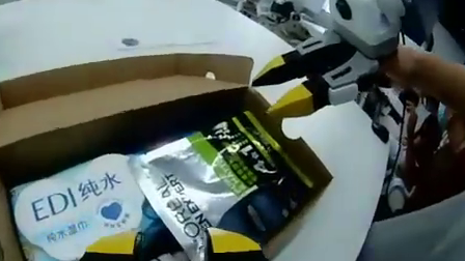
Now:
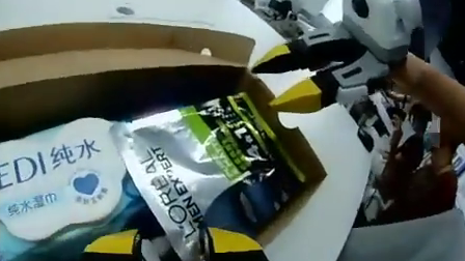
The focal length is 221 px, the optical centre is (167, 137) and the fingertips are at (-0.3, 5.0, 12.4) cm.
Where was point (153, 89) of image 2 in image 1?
[164, 120]
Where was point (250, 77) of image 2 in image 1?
[251, 92]
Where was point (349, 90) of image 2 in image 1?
[339, 90]
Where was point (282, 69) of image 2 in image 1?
[280, 80]
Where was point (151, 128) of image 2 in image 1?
[164, 158]
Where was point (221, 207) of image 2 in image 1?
[230, 219]
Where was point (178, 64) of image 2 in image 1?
[184, 95]
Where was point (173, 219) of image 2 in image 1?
[188, 235]
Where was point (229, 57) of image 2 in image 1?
[232, 78]
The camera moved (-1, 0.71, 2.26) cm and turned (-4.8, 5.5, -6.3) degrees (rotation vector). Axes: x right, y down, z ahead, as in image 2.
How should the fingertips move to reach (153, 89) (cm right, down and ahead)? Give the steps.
Same point in image 1: (164, 120)
Lens distortion: too large to triangulate
Estimated depth ≈ 18.9 cm
Right of the camera = (x − centre x) × depth / focal length = (153 − 167) × 18.9 / 221 = -1.2 cm
Down from the camera = (y − centre y) × depth / focal length = (89 − 137) × 18.9 / 221 = -4.1 cm
Offset = (right, down, depth) − fingertips = (-1.2, -4.1, 18.9) − (-0.3, 5.0, 12.4) = (-0.9, -9.1, 6.5) cm
Would closing now pinch that exact spot? no
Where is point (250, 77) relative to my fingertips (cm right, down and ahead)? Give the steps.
Same point in image 1: (251, 92)
Lens distortion: small
Corrected for the turn = (251, 92) rotated by (4.8, -5.5, 6.3) degrees = (234, 82)
Parallax in x = 234 − 250 = -16 px
Pixels from centre = 234 − 167 = 67 px
Depth = (focal length × move right − pixels from centre × move ahead) / parallax = (221 × (-1) − 67 × 2.26) / (-16) = (-221 − 151.42) / (-16) = -372.42 / (-16) = 23.3 cm
Right of the camera ≈ 9.5 cm
Down from the camera ≈ -6.9 cm
Offset = (right, down, depth) − fingertips = (9.5, -6.9, 23.3) − (-0.3, 5.0, 12.4) = (9.8, -11.9, 10.9) cm
Would closing now pinch that exact spot? no
